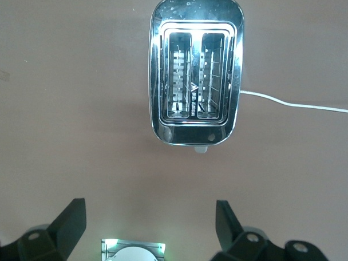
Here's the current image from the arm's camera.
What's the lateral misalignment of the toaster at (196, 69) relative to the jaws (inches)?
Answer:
right: 2.4 in
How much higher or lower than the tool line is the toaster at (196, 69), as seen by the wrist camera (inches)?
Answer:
up: 5.0 in
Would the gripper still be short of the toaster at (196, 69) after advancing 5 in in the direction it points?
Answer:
yes
